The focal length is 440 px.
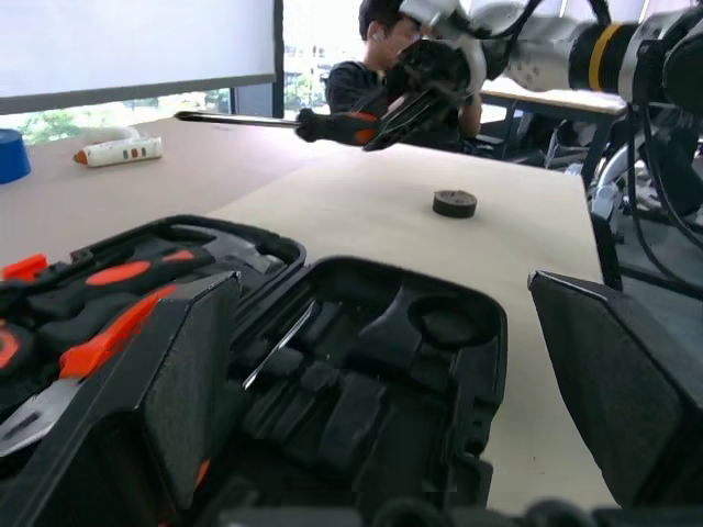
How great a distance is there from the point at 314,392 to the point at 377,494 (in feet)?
0.18

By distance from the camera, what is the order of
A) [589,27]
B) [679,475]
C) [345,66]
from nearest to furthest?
[679,475]
[589,27]
[345,66]

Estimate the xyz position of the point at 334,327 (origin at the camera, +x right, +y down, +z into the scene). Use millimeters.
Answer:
(-10, 39, 269)

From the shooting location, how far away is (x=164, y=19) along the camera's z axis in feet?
3.24

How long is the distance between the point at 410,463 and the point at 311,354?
8.2cm

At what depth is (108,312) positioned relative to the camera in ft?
0.80

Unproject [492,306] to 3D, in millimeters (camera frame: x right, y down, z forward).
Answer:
(91, 27, 280)

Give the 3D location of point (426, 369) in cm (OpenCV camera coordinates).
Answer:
(4.2, 5.9, 24.3)

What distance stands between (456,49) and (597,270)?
232 mm

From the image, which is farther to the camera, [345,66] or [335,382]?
[345,66]

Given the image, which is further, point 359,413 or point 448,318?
point 448,318

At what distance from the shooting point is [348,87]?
1.11 metres

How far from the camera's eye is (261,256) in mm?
324

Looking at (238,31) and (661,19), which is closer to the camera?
(661,19)

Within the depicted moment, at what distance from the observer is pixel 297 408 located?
0.674ft

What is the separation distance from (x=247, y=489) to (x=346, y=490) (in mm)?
40

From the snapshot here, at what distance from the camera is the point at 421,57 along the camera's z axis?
0.35 m

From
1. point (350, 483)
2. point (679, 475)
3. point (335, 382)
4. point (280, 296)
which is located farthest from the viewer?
point (280, 296)

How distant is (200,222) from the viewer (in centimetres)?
35.8

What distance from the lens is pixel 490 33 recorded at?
1.243ft

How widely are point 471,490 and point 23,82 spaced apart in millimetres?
948

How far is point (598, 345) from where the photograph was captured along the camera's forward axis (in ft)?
0.24

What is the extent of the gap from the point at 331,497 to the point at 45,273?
0.22 meters
